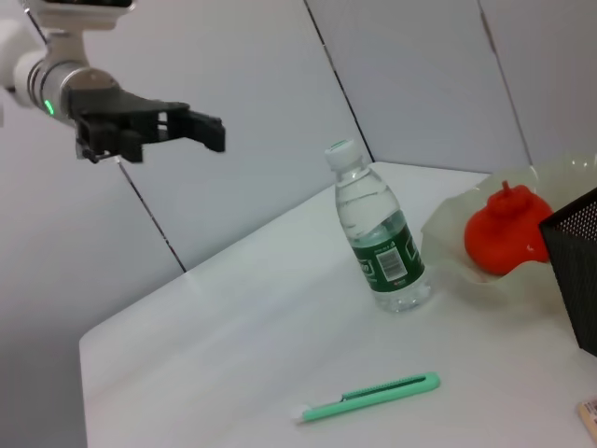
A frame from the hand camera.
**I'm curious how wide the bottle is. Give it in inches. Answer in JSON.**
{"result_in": 2.3}

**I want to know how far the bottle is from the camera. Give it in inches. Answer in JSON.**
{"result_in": 21.0}

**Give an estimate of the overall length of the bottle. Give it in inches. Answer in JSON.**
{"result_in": 7.1}

